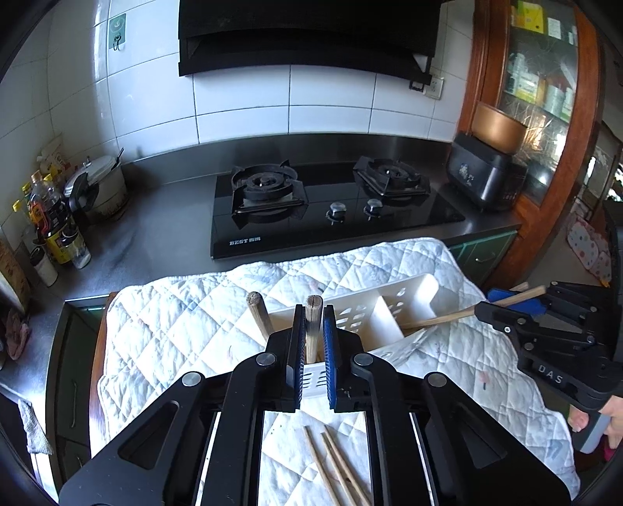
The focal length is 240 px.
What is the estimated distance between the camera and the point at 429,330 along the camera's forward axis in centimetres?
25.1

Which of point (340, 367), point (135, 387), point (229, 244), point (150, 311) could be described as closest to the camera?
point (340, 367)

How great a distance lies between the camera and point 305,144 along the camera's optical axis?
0.828 metres

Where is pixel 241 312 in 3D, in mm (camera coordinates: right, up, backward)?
(-117, -98, -369)

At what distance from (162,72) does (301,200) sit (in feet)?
2.157

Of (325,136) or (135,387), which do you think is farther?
(325,136)

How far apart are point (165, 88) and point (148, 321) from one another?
0.722 m

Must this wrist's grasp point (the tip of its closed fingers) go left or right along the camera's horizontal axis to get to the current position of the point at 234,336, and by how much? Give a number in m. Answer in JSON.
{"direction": "left", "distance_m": 0.121}

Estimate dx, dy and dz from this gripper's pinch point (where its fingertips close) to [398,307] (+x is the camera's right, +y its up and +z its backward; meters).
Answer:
(0.108, -0.038, -0.162)

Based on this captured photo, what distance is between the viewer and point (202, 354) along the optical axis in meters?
0.307

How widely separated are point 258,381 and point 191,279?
400 mm

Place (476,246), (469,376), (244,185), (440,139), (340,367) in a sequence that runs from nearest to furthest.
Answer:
(340,367)
(469,376)
(244,185)
(476,246)
(440,139)

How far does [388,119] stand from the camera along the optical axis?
2.804ft

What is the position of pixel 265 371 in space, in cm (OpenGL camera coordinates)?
(-1.6, -3.9, -7.0)

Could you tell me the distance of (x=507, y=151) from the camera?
59.2 cm

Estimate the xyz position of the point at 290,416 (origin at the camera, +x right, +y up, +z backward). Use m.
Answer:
(-0.031, -0.212, -0.256)

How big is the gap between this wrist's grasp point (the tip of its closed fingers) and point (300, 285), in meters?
0.285

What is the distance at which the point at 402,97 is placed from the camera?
79.3cm

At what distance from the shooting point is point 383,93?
770 millimetres

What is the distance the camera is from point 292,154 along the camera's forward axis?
83.8 centimetres

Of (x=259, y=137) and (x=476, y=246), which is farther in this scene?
(x=259, y=137)

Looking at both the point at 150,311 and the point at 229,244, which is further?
the point at 229,244

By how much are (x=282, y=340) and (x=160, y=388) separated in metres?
0.312

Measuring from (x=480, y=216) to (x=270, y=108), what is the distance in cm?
82.6

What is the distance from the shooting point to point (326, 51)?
1.855 feet

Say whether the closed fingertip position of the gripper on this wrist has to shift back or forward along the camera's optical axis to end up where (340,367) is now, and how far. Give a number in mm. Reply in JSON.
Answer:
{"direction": "back", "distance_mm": 56}

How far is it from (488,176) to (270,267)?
77.0 centimetres
